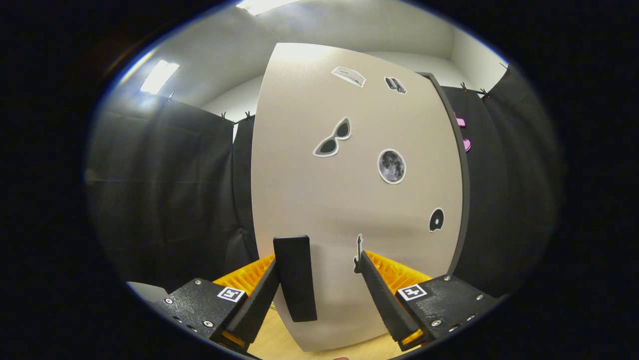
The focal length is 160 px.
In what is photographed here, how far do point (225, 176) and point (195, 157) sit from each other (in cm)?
29.5

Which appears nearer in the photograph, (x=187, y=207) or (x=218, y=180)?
(x=187, y=207)

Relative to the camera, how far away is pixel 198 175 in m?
0.780

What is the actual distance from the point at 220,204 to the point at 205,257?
0.424 m

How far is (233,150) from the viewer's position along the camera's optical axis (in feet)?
3.662

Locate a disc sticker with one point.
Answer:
(436,220)

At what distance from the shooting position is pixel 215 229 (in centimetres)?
83.6

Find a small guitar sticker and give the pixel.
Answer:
(359, 245)

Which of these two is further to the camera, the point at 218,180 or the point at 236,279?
the point at 218,180

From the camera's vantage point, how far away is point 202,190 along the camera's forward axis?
2.630 feet

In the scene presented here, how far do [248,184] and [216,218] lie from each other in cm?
34.9

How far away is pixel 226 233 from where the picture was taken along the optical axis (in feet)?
2.972

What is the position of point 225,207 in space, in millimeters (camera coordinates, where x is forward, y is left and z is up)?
(962, 668, -164)

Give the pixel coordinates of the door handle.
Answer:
(296, 277)

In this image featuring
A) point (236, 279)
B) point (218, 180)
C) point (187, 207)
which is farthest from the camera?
point (218, 180)

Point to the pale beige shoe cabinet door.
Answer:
(324, 200)

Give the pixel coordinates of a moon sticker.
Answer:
(391, 166)

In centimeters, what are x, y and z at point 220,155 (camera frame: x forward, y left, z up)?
(98.9, 74.2, 25.8)

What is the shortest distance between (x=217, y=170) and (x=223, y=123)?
449 mm

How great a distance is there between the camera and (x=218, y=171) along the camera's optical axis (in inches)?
37.66

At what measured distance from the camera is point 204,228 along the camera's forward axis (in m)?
0.759

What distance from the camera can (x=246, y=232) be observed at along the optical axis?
100.5cm
